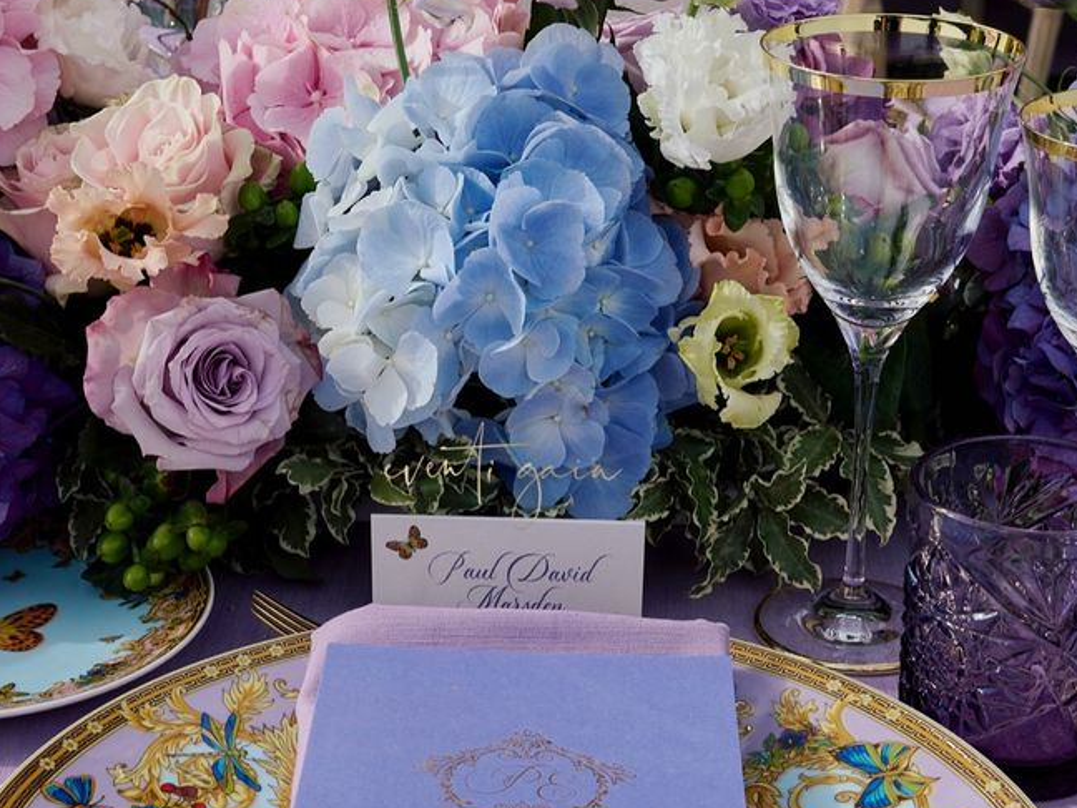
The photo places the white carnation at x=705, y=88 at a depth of 88.8cm.
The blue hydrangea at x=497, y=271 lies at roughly 87.1cm from the camera.
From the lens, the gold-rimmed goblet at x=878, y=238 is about 85.0cm away.
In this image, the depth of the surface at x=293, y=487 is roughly 96.2cm.
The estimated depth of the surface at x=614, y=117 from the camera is 89.8cm.
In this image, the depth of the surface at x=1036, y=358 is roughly 97.4cm.
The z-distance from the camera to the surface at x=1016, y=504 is 87.7cm.
